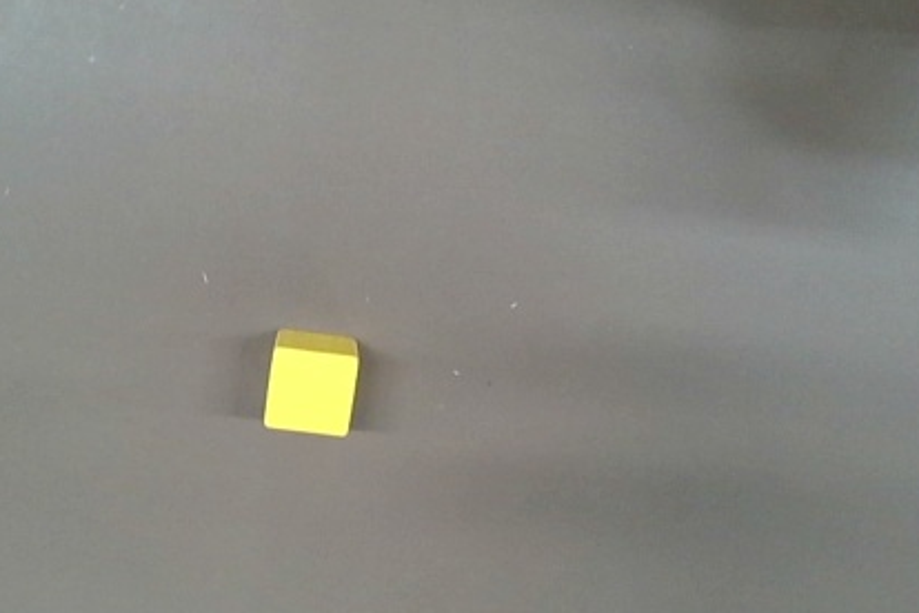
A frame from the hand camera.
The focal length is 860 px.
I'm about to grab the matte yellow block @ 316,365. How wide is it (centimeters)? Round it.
Probably around 5 centimeters.

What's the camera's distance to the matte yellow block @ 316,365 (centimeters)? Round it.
That's 50 centimeters.

